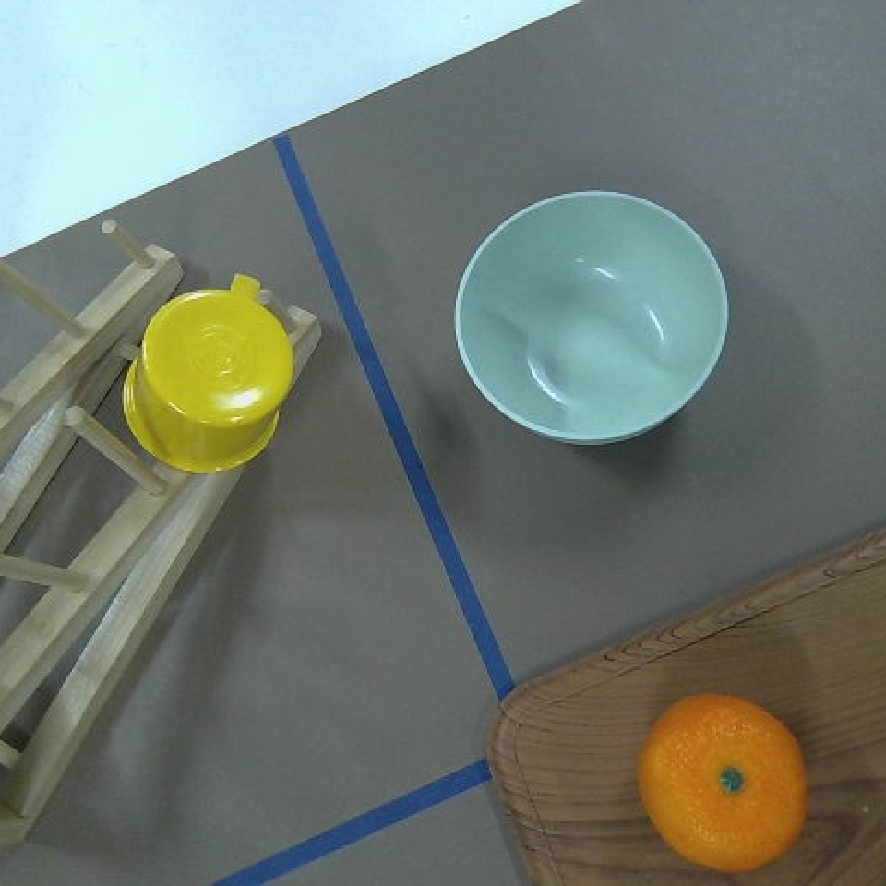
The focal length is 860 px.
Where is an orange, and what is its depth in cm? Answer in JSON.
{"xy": [722, 770], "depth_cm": 35.0}
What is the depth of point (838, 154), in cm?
50.3
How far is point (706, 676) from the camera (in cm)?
41.4
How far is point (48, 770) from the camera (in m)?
0.431
